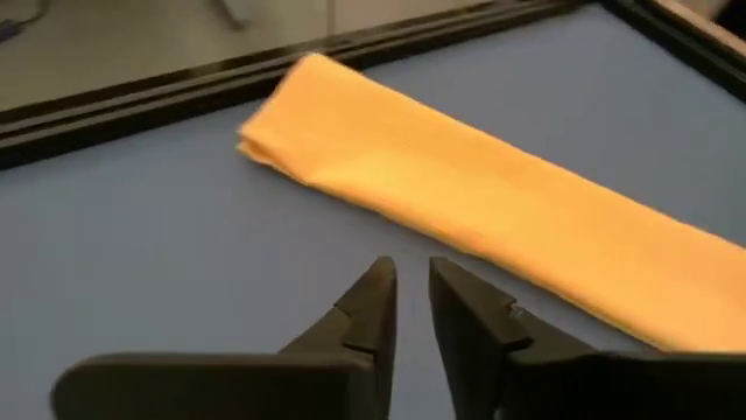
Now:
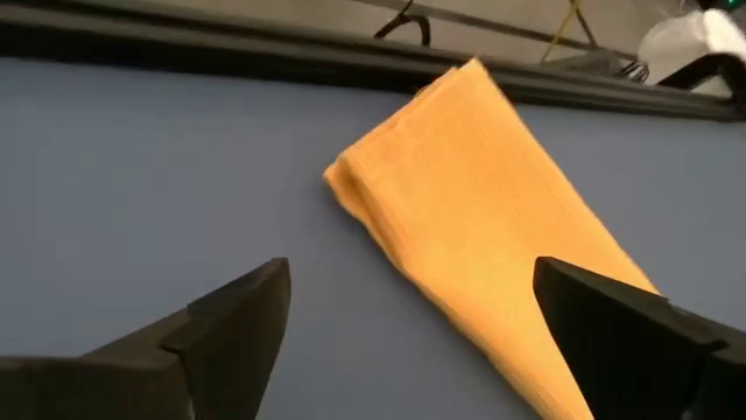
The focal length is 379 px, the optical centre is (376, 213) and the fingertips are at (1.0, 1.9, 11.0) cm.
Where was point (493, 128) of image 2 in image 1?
[344, 87]
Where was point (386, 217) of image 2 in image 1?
[284, 158]
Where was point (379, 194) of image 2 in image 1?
[273, 146]
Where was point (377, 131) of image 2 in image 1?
[256, 113]
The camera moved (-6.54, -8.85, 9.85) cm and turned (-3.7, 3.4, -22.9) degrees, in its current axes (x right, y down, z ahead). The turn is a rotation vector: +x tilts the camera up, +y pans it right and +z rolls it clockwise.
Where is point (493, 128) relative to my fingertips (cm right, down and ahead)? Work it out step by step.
In image 1: (344, 87)
Lens distortion: small
With the camera's turn undone = (344, 87) rotated by (3.7, -3.4, 22.9) degrees = (379, 52)
Shift in x = 379 - 493 = -114 px
Pixels from centre = 379 - 376 = 3 px
Depth = (focal length · move right - pixels from centre · move ahead) / shift = (379 · (-6.54) - 3 · 9.85) / (-114) = (-2478.66 - 29.55) / (-114) = -2508.21 / (-114) = 22.0 cm
Right of the camera = (x - centre x) · depth / focal length = (493 - 376) · 22.0 / 379 = 6.8 cm
Down from the camera = (y - centre y) · depth / focal length = (128 - 213) · 22.0 / 379 = -4.9 cm
Offset = (right, down, depth) - fingertips = (6.8, -4.9, 22.0) - (1.0, 1.9, 11.0) = (5.8, -6.8, 11.0) cm
Between the fingers? no
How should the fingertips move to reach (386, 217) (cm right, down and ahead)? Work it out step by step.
In image 1: (284, 158)
Lens distortion: small
With the camera's turn undone = (284, 158) rotated by (3.7, -3.4, 22.9) degrees = (294, 95)
Shift in y = 95 - 217 = -122 px
Pixels from centre = 95 - 213 = -118 px
Depth = (focal length · move down - pixels from centre · move ahead) / shift = (379 · (-8.85) - (-118) · 9.85) / (-122) = (-3354.15 - (-1162.3)) / (-122) = -2191.85 / (-122) = 18.0 cm
Right of the camera = (x - centre x) · depth / focal length = (386 - 376) · 18.0 / 379 = 0.5 cm
Down from the camera = (y - centre y) · depth / focal length = (217 - 213) · 18.0 / 379 = 0.2 cm
Offset = (right, down, depth) - fingertips = (0.5, 0.2, 18.0) - (1.0, 1.9, 11.0) = (-0.5, -1.7, 7.0) cm
Between the fingers? no
